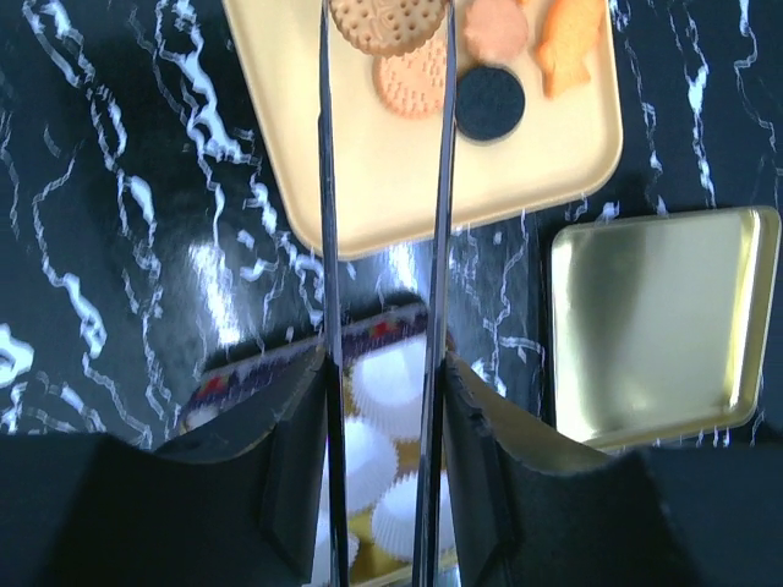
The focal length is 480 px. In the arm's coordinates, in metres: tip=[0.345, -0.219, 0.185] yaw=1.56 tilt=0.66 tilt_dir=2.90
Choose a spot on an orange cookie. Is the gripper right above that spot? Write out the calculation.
Orange cookie: at (409, 80)
Going straight down, the gripper lands at: (344, 269)
Offset right in the image ≈ 0.037 m
Offset up in the image ≈ 0.115 m
Image right, in the arm's axes = (cos(yaw), sin(yaw)) = (cos(1.56), sin(1.56)) = (0.011, 1.000)
Image up, in the arm's axes = (-sin(yaw), cos(yaw)) = (-1.000, 0.011)
Move = offset right · image right + offset up · image up = 0.037 · (0.011, 1.000) + 0.115 · (-1.000, 0.011) = (-0.115, 0.038) m
New position = tip + move = (0.345, -0.219) + (-0.115, 0.038) = (0.230, -0.181) m
Length of the move = √((-0.115)² + 0.038²) = 0.121 m
Lined up (within 0.02 m)? 0.121 ≥ 0.02, so no
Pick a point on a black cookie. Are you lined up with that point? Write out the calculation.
Black cookie: at (491, 94)
Going straight down, the gripper lands at: (344, 269)
Offset right in the image ≈ 0.089 m
Offset up in the image ≈ 0.110 m
Image right, in the arm's axes = (cos(yaw), sin(yaw)) = (cos(1.56), sin(1.56)) = (0.011, 1.000)
Image up, in the arm's axes = (-sin(yaw), cos(yaw)) = (-1.000, 0.011)
Move = offset right · image right + offset up · image up = 0.089 · (0.011, 1.000) + 0.110 · (-1.000, 0.011) = (-0.109, 0.090) m
New position = tip + move = (0.345, -0.219) + (-0.109, 0.090) = (0.236, -0.129) m
Length of the move = √((-0.109)² + 0.090²) = 0.141 m
Lined up (within 0.02 m)? 0.141 ≥ 0.02, so no
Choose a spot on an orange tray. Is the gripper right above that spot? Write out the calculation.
Orange tray: at (560, 153)
Going straight down, the gripper lands at: (344, 269)
Offset right in the image ≈ 0.144 m
Offset up in the image ≈ 0.078 m
Image right, in the arm's axes = (cos(yaw), sin(yaw)) = (cos(1.56), sin(1.56)) = (0.011, 1.000)
Image up, in the arm's axes = (-sin(yaw), cos(yaw)) = (-1.000, 0.011)
Move = offset right · image right + offset up · image up = 0.144 · (0.011, 1.000) + 0.078 · (-1.000, 0.011) = (-0.076, 0.145) m
New position = tip + move = (0.345, -0.219) + (-0.076, 0.145) = (0.269, -0.074) m
Length of the move = √((-0.076)² + 0.145²) = 0.164 m
Lined up (within 0.02 m)? 0.164 ≥ 0.02, so no
